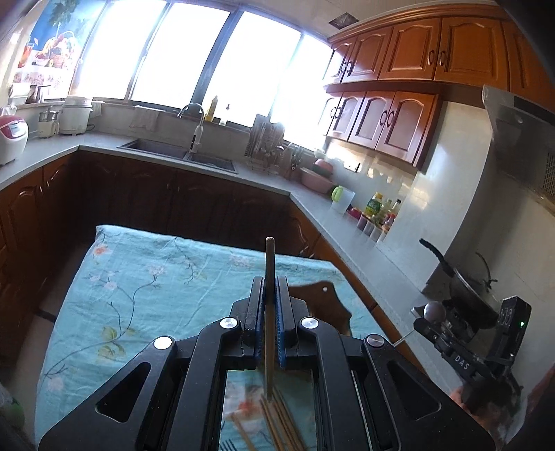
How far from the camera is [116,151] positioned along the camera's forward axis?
956 millimetres

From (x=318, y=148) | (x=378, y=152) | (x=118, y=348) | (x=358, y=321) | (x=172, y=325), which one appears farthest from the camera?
(x=318, y=148)

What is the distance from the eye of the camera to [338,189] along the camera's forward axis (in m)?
1.313

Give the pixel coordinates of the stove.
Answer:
(461, 320)

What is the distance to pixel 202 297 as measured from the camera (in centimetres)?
43.8

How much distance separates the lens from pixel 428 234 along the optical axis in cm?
74.6

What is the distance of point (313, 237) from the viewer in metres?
1.040

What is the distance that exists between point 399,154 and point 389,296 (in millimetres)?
714

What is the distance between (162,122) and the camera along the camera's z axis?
1.396 meters

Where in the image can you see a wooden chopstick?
(270,264)

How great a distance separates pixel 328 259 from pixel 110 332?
83.6 cm

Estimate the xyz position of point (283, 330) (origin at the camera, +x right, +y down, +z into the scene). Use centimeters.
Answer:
(0.6, 3.9, 7.4)

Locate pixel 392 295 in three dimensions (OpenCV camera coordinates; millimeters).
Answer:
(429, 231, 619)

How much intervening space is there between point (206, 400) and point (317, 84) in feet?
6.843

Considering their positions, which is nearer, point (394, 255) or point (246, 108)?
point (394, 255)

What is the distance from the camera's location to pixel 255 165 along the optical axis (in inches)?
64.55

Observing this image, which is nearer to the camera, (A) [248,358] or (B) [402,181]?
(A) [248,358]

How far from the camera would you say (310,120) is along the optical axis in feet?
5.993

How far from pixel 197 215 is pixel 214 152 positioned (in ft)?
1.996
